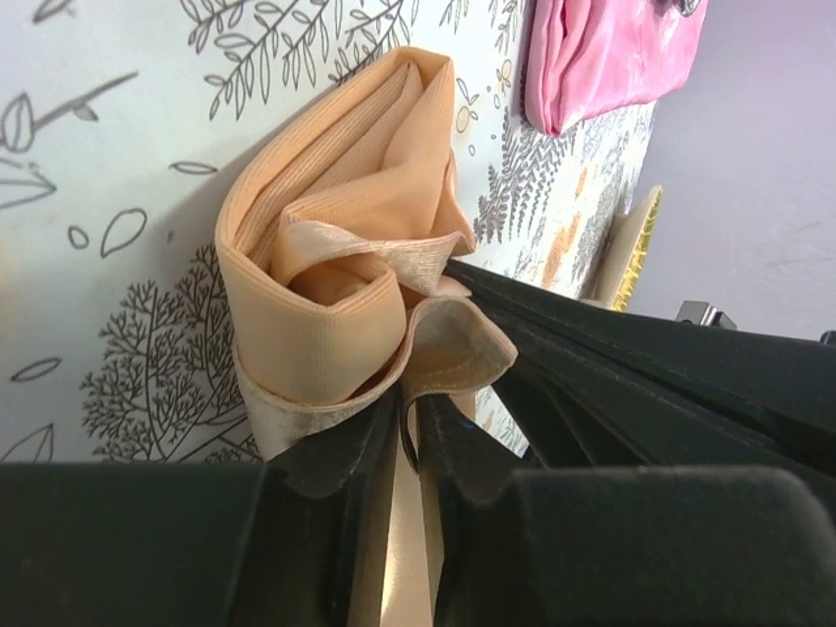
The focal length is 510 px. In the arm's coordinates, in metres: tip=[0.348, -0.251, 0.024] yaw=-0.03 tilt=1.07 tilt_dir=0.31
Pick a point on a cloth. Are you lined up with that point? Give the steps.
Cloth: at (602, 55)
Where the gripper would land if it went straight down: (402, 380)
Error right in the picture ≈ 0.118 m
Error up in the picture ≈ 0.076 m
Picture right, in the arm's axes = (cos(yaw), sin(yaw)) = (cos(-0.03), sin(-0.03)) = (1.000, -0.030)
Picture up, in the arm's axes = (-sin(yaw), cos(yaw)) = (0.030, 1.000)
Move = error right × picture right + error up × picture up = 0.118 × (1.000, -0.030) + 0.076 × (0.030, 1.000) = (0.120, 0.072) m
Target = tip + move = (0.348, -0.251) + (0.120, 0.072) = (0.468, -0.179) m
Length of the move = √(0.120² + 0.072²) = 0.140 m
Lined up (within 0.02 m)? 0.140 ≥ 0.02, so no
